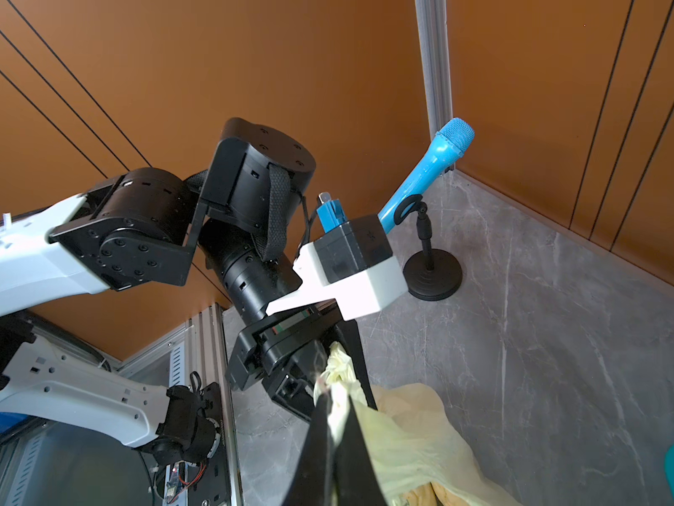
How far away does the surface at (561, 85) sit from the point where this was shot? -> 45.0 cm.
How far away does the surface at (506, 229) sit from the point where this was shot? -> 60.0 cm.
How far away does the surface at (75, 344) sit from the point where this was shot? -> 64.8 cm.
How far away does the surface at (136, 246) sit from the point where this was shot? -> 19.9 cm.
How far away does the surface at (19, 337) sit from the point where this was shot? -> 30.5 cm.
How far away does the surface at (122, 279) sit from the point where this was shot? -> 21.9 cm.
